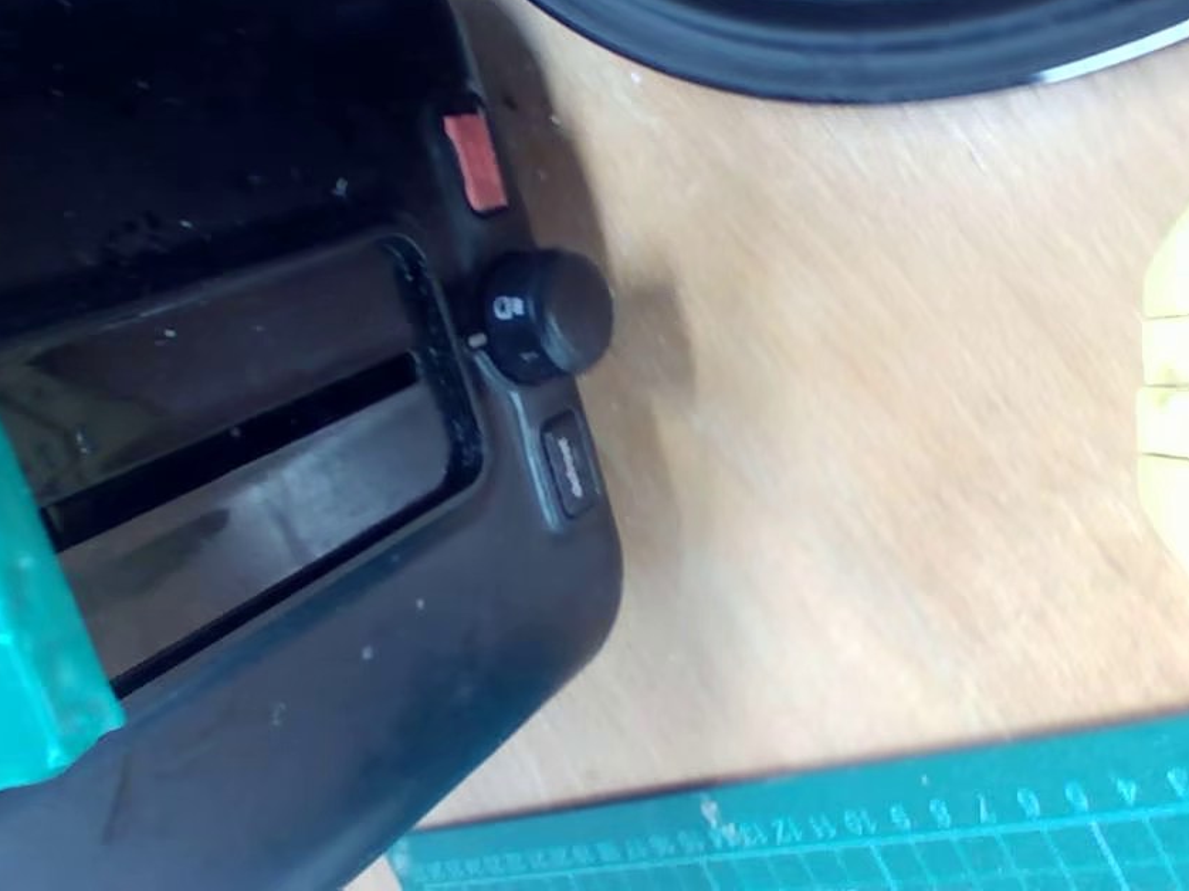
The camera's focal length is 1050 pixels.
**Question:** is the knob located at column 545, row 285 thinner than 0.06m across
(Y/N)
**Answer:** Y

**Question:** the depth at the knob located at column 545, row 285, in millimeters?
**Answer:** 280mm

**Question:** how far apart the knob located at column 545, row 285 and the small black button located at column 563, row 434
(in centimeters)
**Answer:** 4.9cm

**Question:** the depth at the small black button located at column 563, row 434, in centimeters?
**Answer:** 30.7cm

